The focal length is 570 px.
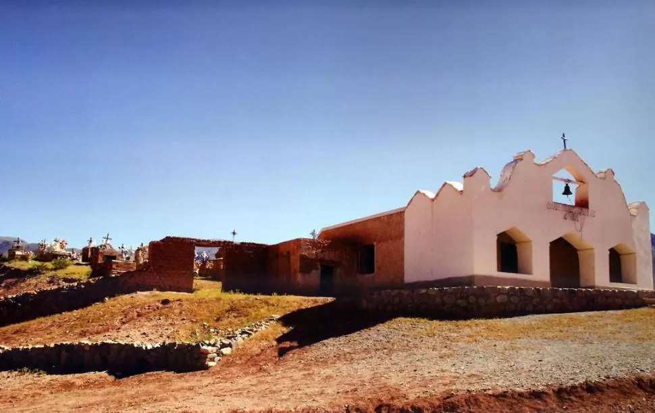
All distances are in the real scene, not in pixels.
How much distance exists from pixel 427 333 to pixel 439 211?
7.13m

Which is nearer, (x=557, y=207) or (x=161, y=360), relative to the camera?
(x=161, y=360)

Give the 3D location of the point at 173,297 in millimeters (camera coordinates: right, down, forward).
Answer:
(-5837, 3449, 21547)

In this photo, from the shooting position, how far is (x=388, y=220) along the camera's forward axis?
23.8 meters

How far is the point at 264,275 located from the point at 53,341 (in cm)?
1014

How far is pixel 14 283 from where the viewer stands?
1261 inches

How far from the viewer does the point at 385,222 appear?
24031 millimetres

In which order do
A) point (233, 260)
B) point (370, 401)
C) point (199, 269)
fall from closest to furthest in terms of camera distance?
point (370, 401) < point (233, 260) < point (199, 269)

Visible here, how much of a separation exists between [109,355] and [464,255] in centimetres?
1168

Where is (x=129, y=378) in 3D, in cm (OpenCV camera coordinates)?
(-514, 446, 1481)

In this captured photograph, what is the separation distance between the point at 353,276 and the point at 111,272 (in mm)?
11096

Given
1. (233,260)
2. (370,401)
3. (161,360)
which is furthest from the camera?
(233,260)

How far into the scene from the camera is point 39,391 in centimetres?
1414

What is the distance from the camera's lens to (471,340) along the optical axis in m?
13.6

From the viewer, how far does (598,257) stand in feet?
72.1

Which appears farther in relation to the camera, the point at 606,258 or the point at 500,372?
the point at 606,258

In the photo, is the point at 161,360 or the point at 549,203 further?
the point at 549,203

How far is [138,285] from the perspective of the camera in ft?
76.7

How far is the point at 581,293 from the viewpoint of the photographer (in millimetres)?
18016

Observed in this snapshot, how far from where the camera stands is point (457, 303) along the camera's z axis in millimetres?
17344

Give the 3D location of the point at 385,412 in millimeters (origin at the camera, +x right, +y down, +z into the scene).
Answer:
(935, 3297, 9117)

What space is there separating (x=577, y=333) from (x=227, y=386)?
8153 millimetres

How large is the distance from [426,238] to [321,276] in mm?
5729
